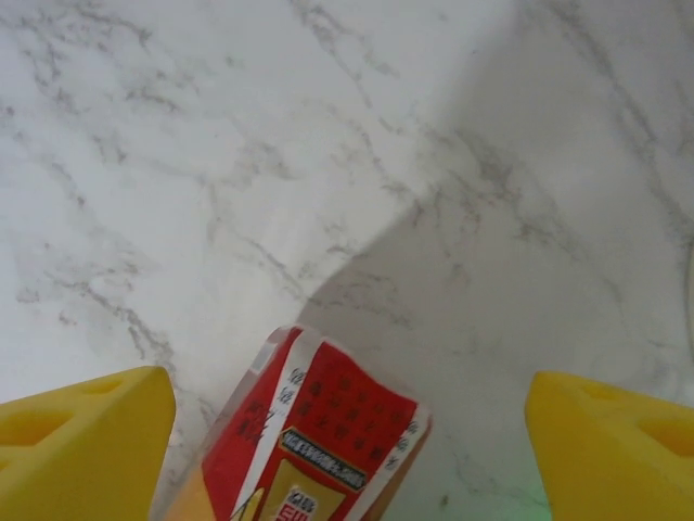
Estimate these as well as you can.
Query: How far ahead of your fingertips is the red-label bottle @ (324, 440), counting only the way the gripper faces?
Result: 0.9 centimetres.
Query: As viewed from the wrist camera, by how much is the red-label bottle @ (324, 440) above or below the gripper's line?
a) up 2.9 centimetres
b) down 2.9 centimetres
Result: b
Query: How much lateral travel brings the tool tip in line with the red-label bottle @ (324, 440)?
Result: Left 0.7 centimetres.
